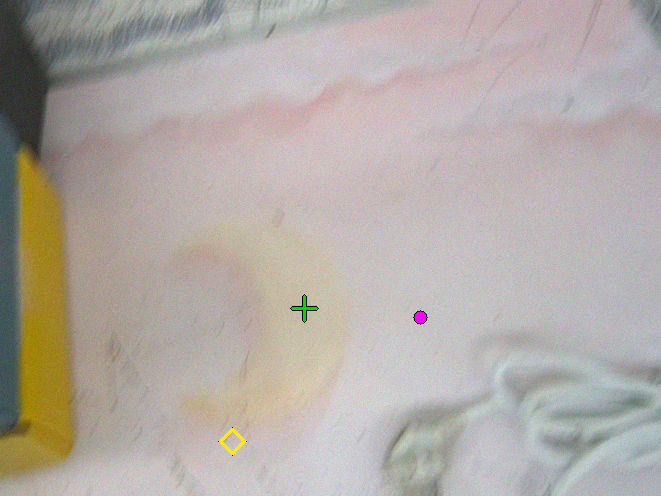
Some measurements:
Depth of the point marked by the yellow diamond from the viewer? 348 mm
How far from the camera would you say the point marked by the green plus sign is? 393 mm
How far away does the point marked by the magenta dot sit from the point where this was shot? 391 mm
